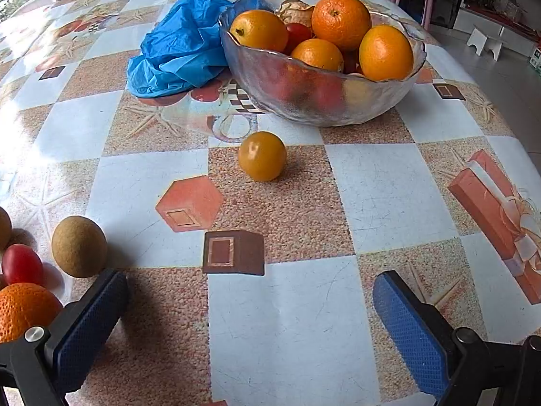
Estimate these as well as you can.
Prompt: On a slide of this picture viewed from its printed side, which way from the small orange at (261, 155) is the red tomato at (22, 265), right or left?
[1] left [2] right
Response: [1]

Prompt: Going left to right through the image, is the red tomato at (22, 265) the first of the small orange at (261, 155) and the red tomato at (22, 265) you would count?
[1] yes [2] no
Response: [1]

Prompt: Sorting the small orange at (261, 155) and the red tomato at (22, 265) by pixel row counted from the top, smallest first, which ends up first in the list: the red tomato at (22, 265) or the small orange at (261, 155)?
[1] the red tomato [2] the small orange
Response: [2]

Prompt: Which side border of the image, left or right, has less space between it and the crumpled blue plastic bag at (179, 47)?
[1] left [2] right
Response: [1]

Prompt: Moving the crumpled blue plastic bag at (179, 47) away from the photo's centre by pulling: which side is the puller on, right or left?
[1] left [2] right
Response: [1]

